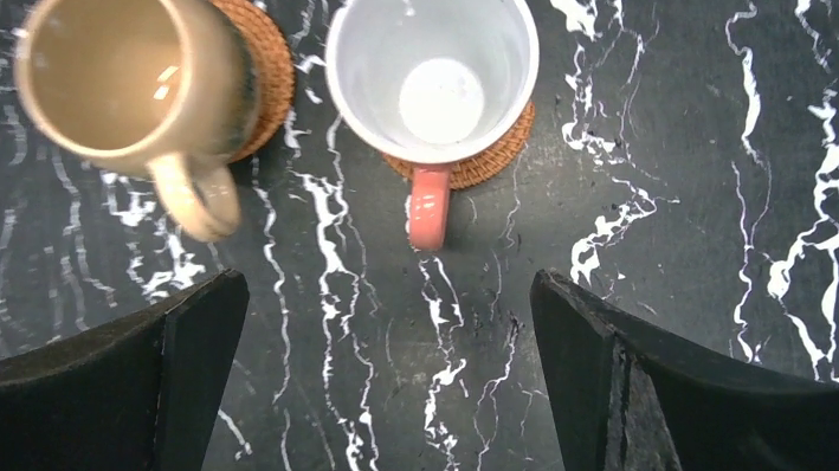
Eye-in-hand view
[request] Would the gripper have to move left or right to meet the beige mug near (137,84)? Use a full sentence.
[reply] The beige mug near (137,84) is positioned to the gripper's left.
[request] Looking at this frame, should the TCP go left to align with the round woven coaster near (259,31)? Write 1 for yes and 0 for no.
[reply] 1
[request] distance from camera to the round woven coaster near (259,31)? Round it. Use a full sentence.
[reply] Relative to the camera, the round woven coaster near (259,31) sits at a depth of 31 cm.
